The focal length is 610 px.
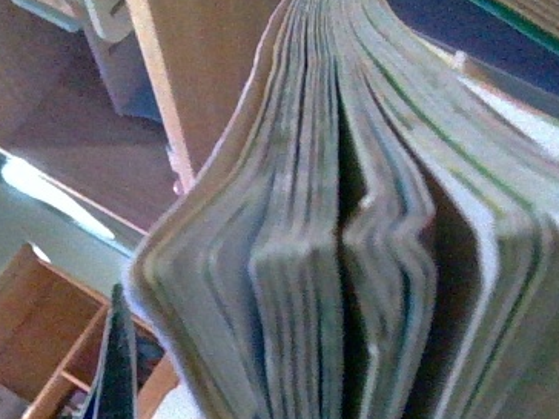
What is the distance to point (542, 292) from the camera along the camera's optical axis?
0.167ft

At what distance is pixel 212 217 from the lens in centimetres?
5.8

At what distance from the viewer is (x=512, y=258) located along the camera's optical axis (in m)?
0.050

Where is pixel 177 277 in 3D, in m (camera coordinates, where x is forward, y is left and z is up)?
(0.053, 0.009, -0.006)

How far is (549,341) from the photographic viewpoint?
0.174ft

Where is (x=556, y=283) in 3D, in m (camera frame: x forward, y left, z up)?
(0.051, -0.023, -0.006)

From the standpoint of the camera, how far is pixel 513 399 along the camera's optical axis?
0.055 meters

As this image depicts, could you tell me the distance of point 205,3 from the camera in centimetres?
35.1

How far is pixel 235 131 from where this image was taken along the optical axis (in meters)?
0.074

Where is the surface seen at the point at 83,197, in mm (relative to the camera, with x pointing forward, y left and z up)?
(673, 215, 13)

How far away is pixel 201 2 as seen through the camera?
0.347 metres

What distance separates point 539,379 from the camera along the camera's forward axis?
0.055 meters
